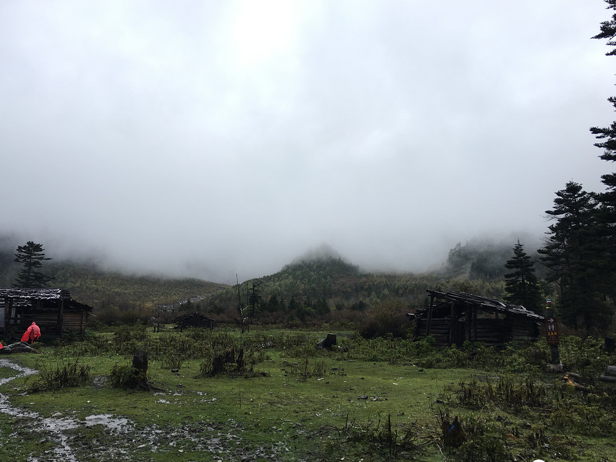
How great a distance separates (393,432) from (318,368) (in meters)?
9.75

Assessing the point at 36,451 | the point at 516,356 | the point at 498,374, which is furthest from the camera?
the point at 516,356

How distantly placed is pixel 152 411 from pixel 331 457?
16.9 feet

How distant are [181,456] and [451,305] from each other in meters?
23.4

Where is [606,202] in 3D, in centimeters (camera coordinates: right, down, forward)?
(1653, -157, 2100)

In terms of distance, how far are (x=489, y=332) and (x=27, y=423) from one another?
25423mm

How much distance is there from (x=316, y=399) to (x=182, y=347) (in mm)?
14699

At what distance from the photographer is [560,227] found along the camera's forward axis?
128 feet

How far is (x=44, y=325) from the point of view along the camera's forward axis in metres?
31.8

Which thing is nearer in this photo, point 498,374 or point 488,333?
point 498,374

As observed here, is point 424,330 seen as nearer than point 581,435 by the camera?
No

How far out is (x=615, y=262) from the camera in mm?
20767

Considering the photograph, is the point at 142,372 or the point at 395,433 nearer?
the point at 395,433

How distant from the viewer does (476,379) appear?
15.0 meters

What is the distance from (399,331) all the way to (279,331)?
23778 mm

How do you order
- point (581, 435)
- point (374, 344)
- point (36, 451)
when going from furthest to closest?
point (374, 344), point (581, 435), point (36, 451)

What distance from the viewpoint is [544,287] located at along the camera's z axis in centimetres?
5516

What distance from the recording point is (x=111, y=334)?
4174 centimetres

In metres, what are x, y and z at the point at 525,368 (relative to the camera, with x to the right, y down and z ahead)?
(9.40, 5.99, 16.27)

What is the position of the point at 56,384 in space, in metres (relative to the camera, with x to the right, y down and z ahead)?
(-8.21, 5.01, 11.77)

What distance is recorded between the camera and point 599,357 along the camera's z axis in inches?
649

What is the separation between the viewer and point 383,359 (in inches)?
886

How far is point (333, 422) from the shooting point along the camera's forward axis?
8607mm
